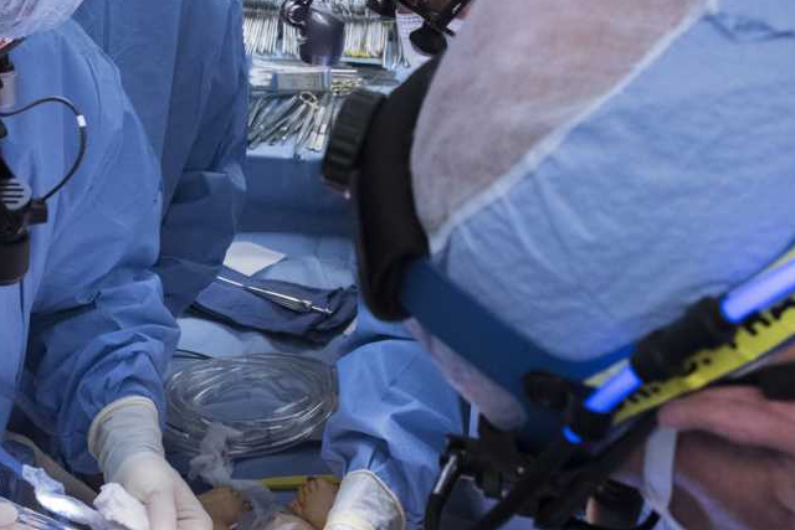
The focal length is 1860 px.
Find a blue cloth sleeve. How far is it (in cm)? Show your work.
Location: (102, 286)
Opposite edges: (82, 468), (106, 60)
Size in pixels = sqrt((106 - 82)^2 + (468 - 60)^2) = 409 px
Actual size ≈ 28.7 cm
Distance = focal length * actual size / size in pixels = 1860 * 28.7 / 409 = 130.5 cm
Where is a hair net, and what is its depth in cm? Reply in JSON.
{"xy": [640, 114], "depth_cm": 53.0}
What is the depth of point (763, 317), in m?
0.533
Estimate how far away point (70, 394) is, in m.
1.296
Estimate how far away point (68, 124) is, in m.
1.234
